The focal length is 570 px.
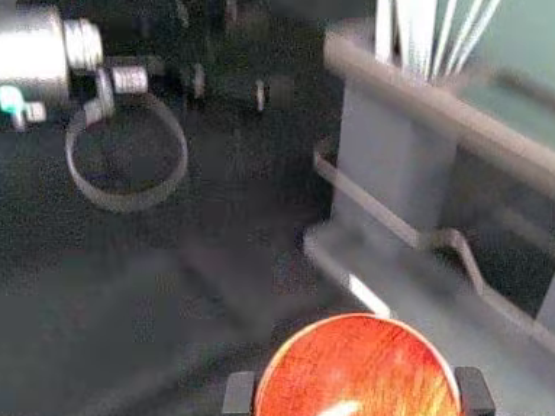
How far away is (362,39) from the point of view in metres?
0.31

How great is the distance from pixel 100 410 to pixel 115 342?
4.3 cm

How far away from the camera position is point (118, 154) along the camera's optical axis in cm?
49.4

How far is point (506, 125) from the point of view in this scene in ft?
0.79

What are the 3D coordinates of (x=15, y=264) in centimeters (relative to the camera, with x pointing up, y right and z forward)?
(-3.8, -17.8, 40.2)

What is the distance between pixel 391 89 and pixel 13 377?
26.5 centimetres

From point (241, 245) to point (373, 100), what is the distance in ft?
0.51

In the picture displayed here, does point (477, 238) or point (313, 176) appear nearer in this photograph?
point (477, 238)

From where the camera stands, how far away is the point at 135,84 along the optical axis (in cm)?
38.8

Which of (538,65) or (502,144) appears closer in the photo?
(502,144)

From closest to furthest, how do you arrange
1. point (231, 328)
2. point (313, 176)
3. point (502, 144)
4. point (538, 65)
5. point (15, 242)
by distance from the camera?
point (502, 144) → point (231, 328) → point (15, 242) → point (313, 176) → point (538, 65)

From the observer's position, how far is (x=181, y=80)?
395 millimetres

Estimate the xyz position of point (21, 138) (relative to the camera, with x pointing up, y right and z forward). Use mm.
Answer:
(61, -223, 509)

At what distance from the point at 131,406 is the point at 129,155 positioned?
232mm

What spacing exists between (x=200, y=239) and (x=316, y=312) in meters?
0.10

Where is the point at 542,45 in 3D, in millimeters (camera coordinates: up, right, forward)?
(235, 385, 791)

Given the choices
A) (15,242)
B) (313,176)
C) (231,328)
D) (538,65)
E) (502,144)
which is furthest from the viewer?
(538,65)

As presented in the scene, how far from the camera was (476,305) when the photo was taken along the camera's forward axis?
1.185 feet

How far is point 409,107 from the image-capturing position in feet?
0.90

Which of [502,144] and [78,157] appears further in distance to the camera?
[78,157]

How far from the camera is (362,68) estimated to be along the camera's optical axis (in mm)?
289

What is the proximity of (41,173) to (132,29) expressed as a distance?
150 millimetres

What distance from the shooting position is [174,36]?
1.358 feet
